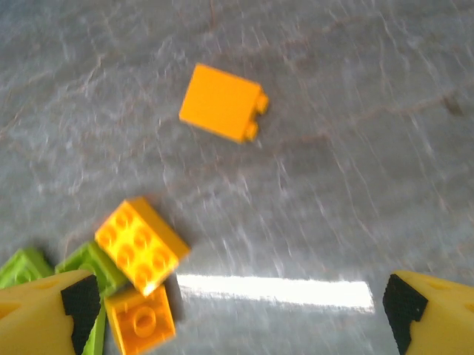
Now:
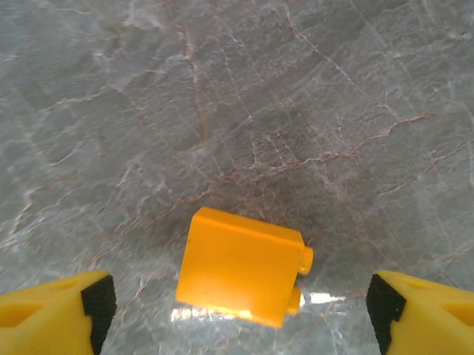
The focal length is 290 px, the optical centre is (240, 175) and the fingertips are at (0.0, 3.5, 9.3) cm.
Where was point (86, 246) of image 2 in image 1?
[129, 93]
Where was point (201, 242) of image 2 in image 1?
[199, 81]
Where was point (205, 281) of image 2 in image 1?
[198, 107]
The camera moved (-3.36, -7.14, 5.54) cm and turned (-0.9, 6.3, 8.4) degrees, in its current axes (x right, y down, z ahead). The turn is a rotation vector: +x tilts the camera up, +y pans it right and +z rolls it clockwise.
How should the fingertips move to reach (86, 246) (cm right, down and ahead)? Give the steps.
Match in image 1: (129, 93)
Lens distortion: small
With the camera's turn undone = (129, 93) rotated by (0.9, -6.3, -8.4) degrees = (78, 104)
Parallax in y = 104 − 246 = -142 px
Pixels from centre = 104 − 175 = -71 px
Depth = (focal length × move down − pixels from centre × move ahead) / parallax = (290 × (-7.14) − (-71) × 5.54) / (-142) = (-2070.6 − (-393.34)) / (-142) = -1677.26 / (-142) = 11.8 cm
Right of the camera = (x − centre x) × depth / focal length = (86 − 240) × 11.8 / 290 = -6.3 cm
Down from the camera = (y − centre y) × depth / focal length = (246 − 175) × 11.8 / 290 = 2.9 cm
Offset = (right, down, depth) − fingertips = (-6.3, 2.9, 11.8) − (0.0, 3.5, 9.3) = (-6.3, -0.6, 2.5) cm
Is that point where the fingertips would close? no
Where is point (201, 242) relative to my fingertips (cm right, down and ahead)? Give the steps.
Match in image 1: (199, 81)
Lens distortion: small
With the camera's turn undone = (199, 81) rotated by (0.9, -6.3, -8.4) degrees = (151, 83)
Parallax in y = 83 − 242 = -159 px
Pixels from centre = 83 − 175 = -92 px
Depth = (focal length × move down − pixels from centre × move ahead) / parallax = (290 × (-7.14) − (-92) × 5.54) / (-159) = (-2070.6 − (-509.68)) / (-159) = -1560.92 / (-159) = 9.8 cm
Right of the camera = (x − centre x) × depth / focal length = (201 − 240) × 9.8 / 290 = -1.3 cm
Down from the camera = (y − centre y) × depth / focal length = (242 − 175) × 9.8 / 290 = 2.3 cm
Offset = (right, down, depth) − fingertips = (-1.3, 2.3, 9.8) − (0.0, 3.5, 9.3) = (-1.3, -1.2, 0.5) cm
Is that point where the fingertips would close? maybe
